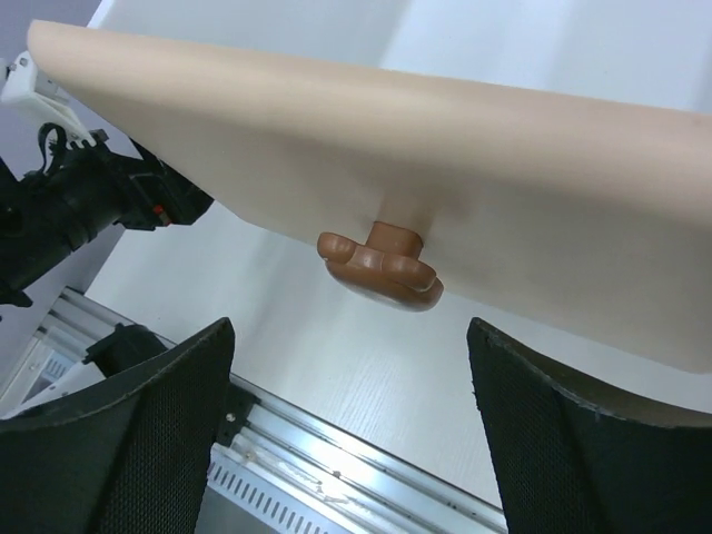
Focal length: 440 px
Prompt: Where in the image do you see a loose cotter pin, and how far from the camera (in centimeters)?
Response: not in this picture

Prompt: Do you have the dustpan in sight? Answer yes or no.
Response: no

